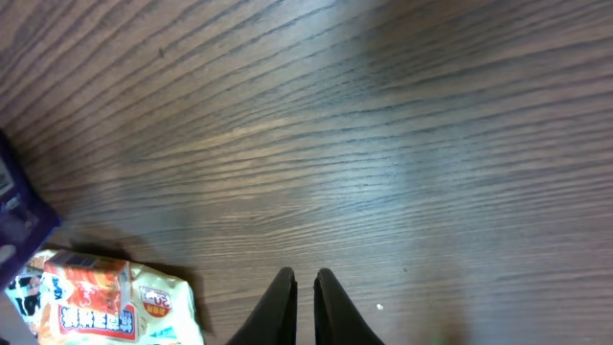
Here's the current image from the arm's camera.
If the purple packet at (x=29, y=218) were pushed a little toward the left edge of the frame, would it get farther from the centre?
Answer: Yes
The package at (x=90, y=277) would vanish from the frame earliest under a pan in which direction, right or left?
Answer: Right
Which of the gripper's sides, right or left, faces away from the package from the wrist camera's view?
Answer: Right
